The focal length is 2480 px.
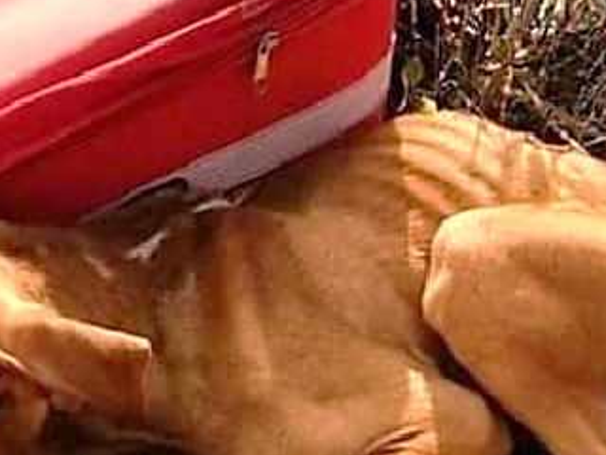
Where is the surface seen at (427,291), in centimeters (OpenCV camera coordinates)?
(17, 9, 338)

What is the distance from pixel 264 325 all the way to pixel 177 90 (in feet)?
1.10

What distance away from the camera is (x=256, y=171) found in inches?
138

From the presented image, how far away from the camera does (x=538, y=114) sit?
4147 millimetres

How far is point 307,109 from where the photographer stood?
351 centimetres

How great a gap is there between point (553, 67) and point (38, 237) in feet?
4.19

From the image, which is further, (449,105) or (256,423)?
(449,105)

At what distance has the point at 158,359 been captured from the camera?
3269 mm

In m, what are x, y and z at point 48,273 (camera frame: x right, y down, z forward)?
(-0.33, 0.06, 3.20)

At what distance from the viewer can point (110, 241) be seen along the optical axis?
3339mm

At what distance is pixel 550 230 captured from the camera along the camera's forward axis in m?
3.38

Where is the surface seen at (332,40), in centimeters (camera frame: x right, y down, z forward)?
(4, -26, 344)

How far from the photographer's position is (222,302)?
131 inches

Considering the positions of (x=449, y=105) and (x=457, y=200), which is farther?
(x=449, y=105)

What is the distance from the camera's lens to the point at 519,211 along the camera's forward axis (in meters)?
3.43

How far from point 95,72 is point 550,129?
1136 millimetres

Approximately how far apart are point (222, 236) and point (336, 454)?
1.13 ft

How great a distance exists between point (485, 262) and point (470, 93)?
0.84m

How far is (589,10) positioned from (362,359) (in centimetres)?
114

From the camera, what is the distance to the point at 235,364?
3.28 metres
